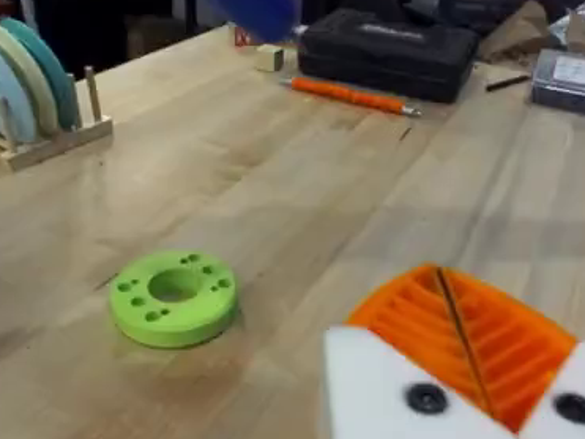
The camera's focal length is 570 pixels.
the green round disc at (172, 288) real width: 0.085 m.
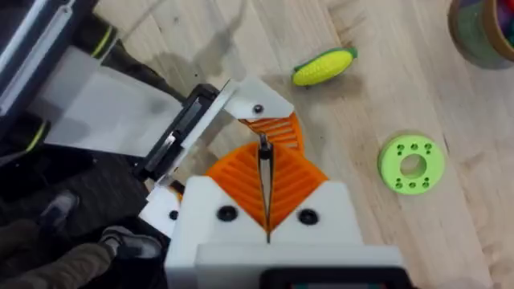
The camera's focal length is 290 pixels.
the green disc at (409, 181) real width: 0.093 m.
